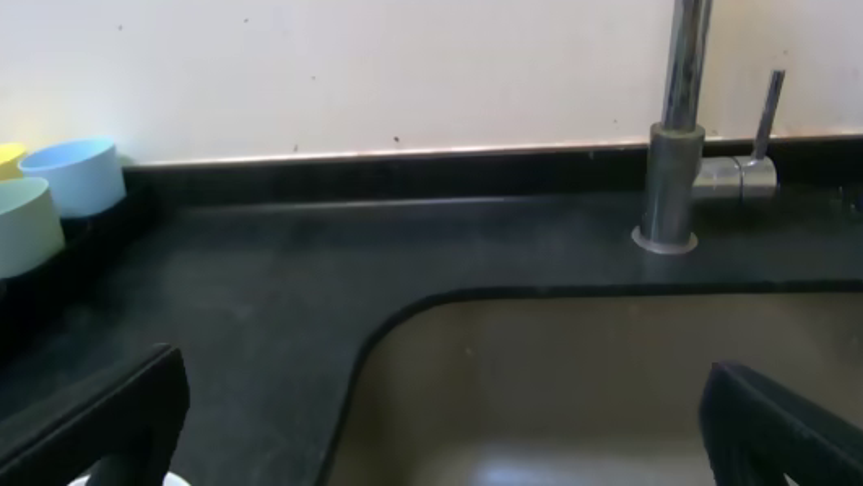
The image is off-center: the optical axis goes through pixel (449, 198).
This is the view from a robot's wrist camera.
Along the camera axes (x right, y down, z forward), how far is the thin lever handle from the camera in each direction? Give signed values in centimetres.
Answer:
(21.6, -8.2, 34.5)
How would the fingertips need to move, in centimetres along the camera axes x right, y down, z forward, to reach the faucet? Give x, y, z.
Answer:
(16.4, -4.5, 26.5)
